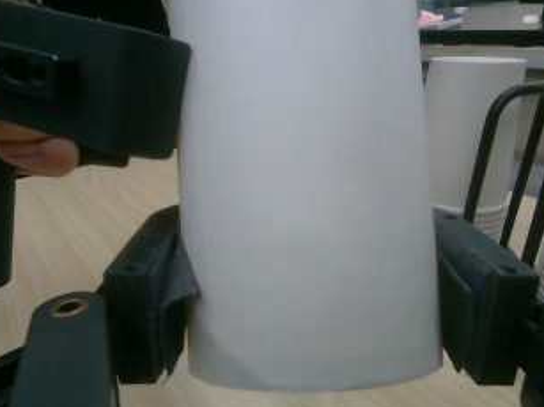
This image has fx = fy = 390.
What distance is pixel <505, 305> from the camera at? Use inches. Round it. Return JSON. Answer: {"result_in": 3}
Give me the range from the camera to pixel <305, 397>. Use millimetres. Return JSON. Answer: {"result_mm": 188}
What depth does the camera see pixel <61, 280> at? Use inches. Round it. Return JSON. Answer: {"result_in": 11}
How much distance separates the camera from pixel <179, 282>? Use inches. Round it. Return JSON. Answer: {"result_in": 3}
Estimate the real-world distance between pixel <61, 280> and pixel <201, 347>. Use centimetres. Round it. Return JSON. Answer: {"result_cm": 25}
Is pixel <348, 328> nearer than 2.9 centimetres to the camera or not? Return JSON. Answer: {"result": false}
